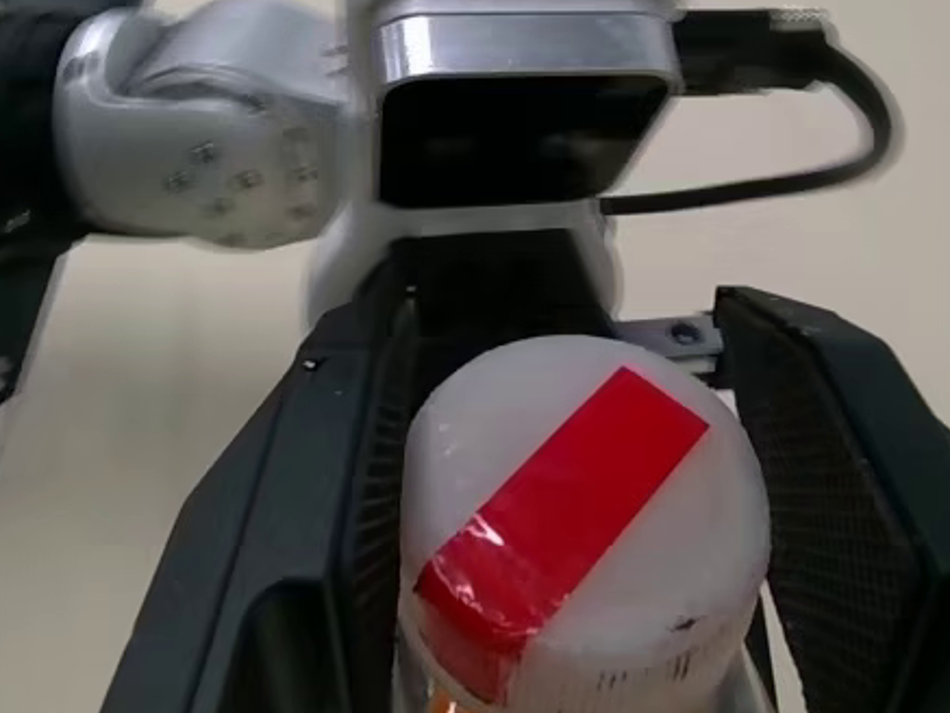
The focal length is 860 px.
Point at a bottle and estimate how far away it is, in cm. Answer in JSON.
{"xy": [585, 527], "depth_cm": 7.4}
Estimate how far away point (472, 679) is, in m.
0.07
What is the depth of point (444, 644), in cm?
7.5
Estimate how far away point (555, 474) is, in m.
0.08
